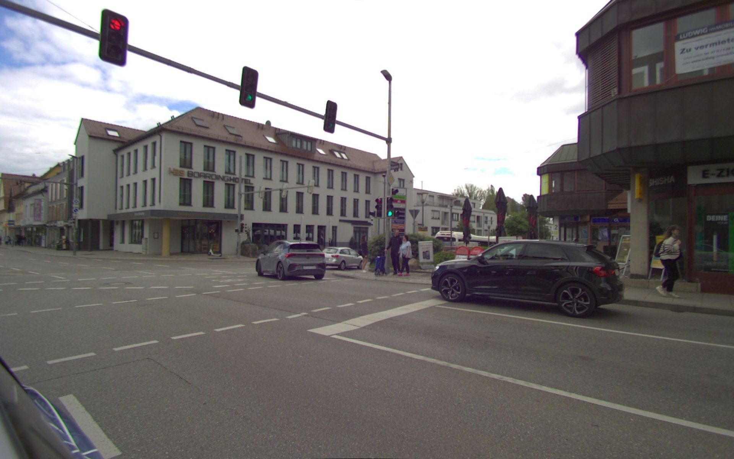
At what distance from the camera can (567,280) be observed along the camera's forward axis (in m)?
7.27

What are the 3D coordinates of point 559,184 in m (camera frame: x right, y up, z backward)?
(16.96, 3.60, -32.67)

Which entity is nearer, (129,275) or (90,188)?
(129,275)

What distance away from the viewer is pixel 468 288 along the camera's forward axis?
8.59 meters

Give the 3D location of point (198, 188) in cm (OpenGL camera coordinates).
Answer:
(-1464, 348, -3444)

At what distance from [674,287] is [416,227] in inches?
756

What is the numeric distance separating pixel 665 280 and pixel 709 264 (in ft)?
6.26

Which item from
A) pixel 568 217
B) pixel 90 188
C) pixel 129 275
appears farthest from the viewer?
pixel 90 188

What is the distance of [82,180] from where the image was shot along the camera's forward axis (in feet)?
131

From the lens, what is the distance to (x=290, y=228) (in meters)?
42.0

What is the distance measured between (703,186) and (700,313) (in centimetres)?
389

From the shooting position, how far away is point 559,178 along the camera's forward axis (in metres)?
32.6

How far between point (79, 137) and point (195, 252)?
2045cm

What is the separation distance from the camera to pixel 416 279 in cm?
1349

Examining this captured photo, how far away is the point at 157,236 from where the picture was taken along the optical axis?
34.9 m

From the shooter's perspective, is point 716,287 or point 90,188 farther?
point 90,188

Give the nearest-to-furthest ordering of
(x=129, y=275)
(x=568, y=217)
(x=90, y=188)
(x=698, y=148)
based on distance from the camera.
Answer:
(x=698, y=148) < (x=129, y=275) < (x=568, y=217) < (x=90, y=188)

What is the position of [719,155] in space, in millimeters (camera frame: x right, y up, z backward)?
(8713, 1726, -9274)

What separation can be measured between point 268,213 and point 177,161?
10103mm

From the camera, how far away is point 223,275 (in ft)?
54.5

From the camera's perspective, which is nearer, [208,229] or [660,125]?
[660,125]

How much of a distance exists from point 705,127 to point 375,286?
9107 millimetres

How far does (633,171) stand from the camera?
37.6 ft
